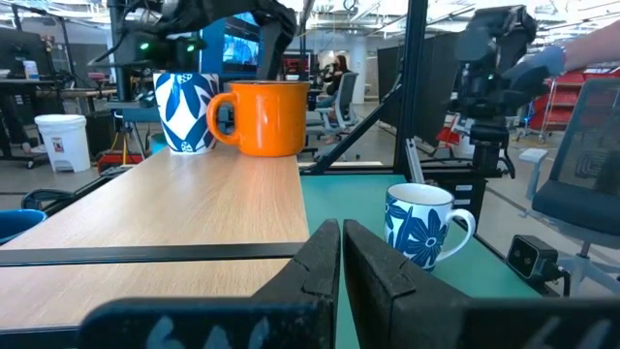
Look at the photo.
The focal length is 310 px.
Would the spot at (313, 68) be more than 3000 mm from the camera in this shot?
yes
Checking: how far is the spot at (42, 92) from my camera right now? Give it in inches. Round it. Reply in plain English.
The spot at (42, 92) is at a depth of 139 in.
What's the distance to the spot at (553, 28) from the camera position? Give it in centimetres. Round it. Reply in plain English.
Measured from the camera, the spot at (553, 28) is 399 cm away.
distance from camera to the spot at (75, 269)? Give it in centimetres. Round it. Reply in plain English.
In camera coordinates, the spot at (75, 269) has a depth of 17 cm.
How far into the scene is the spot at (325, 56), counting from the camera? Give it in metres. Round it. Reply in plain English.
The spot at (325, 56) has a depth from the camera of 4.18 m.
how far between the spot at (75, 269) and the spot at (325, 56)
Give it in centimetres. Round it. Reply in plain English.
The spot at (75, 269) and the spot at (325, 56) are 435 cm apart.
